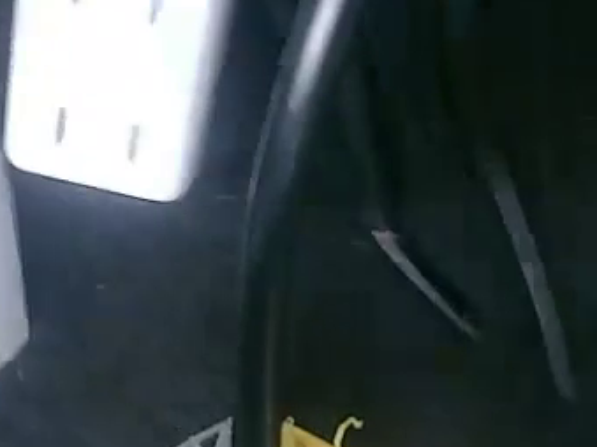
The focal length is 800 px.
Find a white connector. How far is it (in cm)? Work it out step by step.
Position in the image: (122, 7)
Edge pixels: (13, 46), (218, 64)
Size in pixels = sqrt((218 - 13)**2 + (64 - 46)**2) = 206 px
Physical size ~ 3.4 cm
Distance = focal length * physical size / size in pixels = 800 * 3.4 / 206 = 13.2 cm
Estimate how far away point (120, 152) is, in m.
0.139
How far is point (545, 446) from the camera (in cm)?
18.1
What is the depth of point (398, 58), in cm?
15.1
